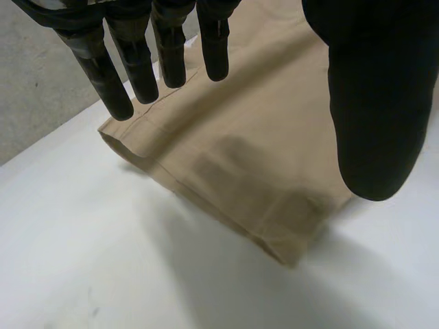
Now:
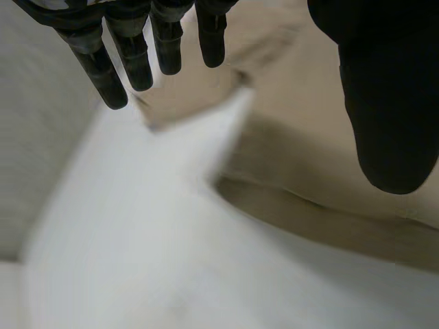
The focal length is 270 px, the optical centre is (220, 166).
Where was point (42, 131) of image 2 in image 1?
[26, 101]
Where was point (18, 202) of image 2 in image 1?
out of view
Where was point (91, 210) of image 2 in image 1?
[27, 195]
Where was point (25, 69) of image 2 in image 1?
[39, 38]
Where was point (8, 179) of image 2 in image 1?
out of view
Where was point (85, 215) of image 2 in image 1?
[18, 197]
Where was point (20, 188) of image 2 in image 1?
out of view
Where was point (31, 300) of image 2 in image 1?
out of view
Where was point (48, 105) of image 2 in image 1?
[45, 79]
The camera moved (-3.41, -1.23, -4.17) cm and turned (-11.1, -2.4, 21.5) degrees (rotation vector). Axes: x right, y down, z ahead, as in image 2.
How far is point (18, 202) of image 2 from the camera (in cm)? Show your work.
Same point in image 1: out of view, so can't triangulate
Depth by eye: about 64.6 cm
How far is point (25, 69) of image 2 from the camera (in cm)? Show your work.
Same point in image 1: (39, 38)
Lens distortion: small
Without the rotation = (39, 38) rotated by (11.1, 2.4, -21.5) degrees = (-6, 56)
Shift in x = -6 - 25 = -31 px
Pixels from centre = -6 - 220 = -226 px
Depth = (focal length * move right - pixels from centre * move ahead) / shift = (270 * (-3.41) - (-226) * (-4.17)) / (-31) = (-920.7 - 942.42) / (-31) = -1863.12 / (-31) = 60.1 cm
